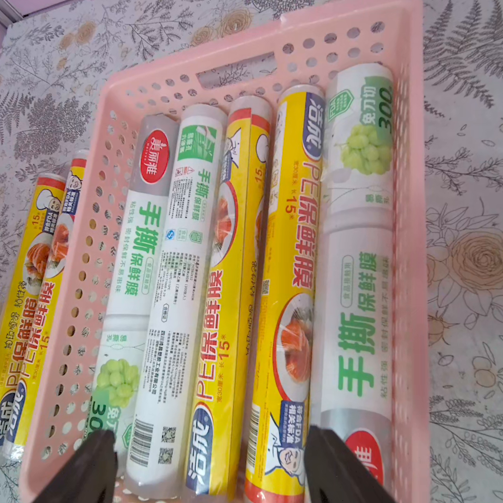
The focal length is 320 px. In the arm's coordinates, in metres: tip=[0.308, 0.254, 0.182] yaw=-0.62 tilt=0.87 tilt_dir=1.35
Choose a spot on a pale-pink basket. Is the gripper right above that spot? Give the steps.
Pale-pink basket: at (342, 33)
Spot straight below the gripper: (291, 416)
Error right in the picture: about 0.058 m
Error up in the picture: about 0.234 m
Picture right, in the arm's axes = (cos(yaw), sin(yaw)) = (cos(-0.62), sin(-0.62)) = (0.814, -0.581)
Picture up, in the arm's axes = (-sin(yaw), cos(yaw)) = (0.581, 0.814)
Move = error right * picture right + error up * picture up = 0.058 * (0.814, -0.581) + 0.234 * (0.581, 0.814) = (0.183, 0.157) m
New position = tip + move = (0.308, 0.254) + (0.183, 0.157) = (0.491, 0.411) m
Distance to move = sqrt(0.183^2 + 0.157^2) = 0.241 m
Lined up (within 0.02 m)? 0.241 >= 0.02, so no
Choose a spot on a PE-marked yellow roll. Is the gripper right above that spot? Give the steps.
PE-marked yellow roll: at (7, 358)
Spot straight below the gripper: (291, 416)
Error right in the picture: about -0.304 m
Error up in the picture: about 0.037 m
Picture right, in the arm's axes = (cos(yaw), sin(yaw)) = (cos(-0.62), sin(-0.62)) = (0.814, -0.581)
Picture up, in the arm's axes = (-sin(yaw), cos(yaw)) = (0.581, 0.814)
Move = error right * picture right + error up * picture up = -0.304 * (0.814, -0.581) + 0.037 * (0.581, 0.814) = (-0.226, 0.207) m
New position = tip + move = (0.308, 0.254) + (-0.226, 0.207) = (0.082, 0.461) m
Distance to move = sqrt((-0.226)^2 + 0.207^2) = 0.306 m
Lined up (within 0.02 m)? 0.306 >= 0.02, so no
